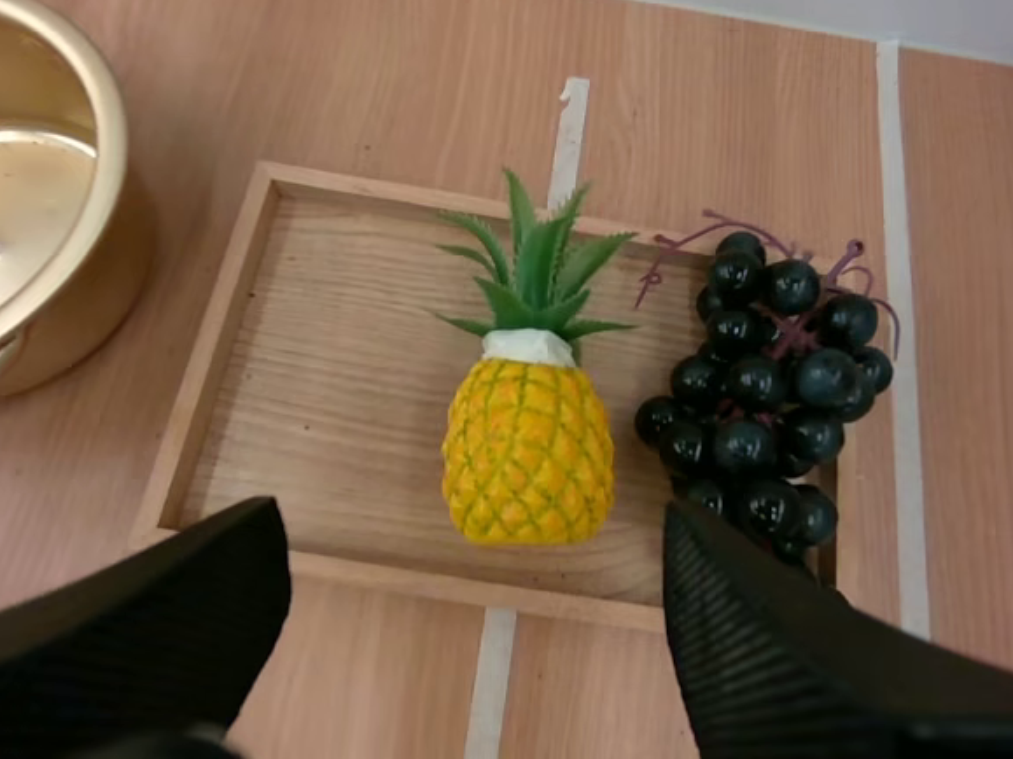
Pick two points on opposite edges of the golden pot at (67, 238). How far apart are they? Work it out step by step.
Actual size ≈ 12.7 cm
Edges: (69, 23), (69, 366)
Apparent size = 366 − 23 = 343 px
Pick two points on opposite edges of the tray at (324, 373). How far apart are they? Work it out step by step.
Actual size ≈ 15.8 cm
Edges: (397, 589), (464, 196)
Apparent size = √((464 − 397)² + (589 − 196)²) = 399 px
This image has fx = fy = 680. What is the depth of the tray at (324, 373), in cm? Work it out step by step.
Depth = focal length × actual size ÷ apparent size = 680 × 15.8 ÷ 399 = 26.9 cm
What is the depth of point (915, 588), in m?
0.274
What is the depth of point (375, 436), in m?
0.268
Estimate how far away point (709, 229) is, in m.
0.314
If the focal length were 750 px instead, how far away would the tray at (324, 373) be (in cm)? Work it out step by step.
Depth = focal length × actual size ÷ apparent size = 750 × 15.8 ÷ 399 = 29.7 cm
